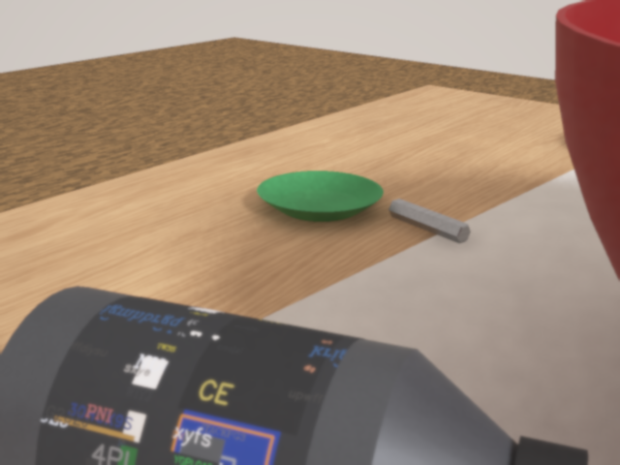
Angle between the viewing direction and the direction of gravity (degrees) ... 68 degrees
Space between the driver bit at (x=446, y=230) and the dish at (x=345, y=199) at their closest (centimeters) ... 0.6 centimetres
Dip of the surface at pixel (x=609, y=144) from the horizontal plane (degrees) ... 74 degrees
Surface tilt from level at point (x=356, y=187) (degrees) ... 39 degrees
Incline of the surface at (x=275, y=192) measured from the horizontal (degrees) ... 38 degrees
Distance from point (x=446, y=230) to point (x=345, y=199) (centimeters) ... 6.7 centimetres
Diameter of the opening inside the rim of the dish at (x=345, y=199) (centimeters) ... 6.1 centimetres
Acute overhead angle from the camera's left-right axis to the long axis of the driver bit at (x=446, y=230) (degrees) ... 50 degrees
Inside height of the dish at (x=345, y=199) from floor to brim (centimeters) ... 0.7 centimetres
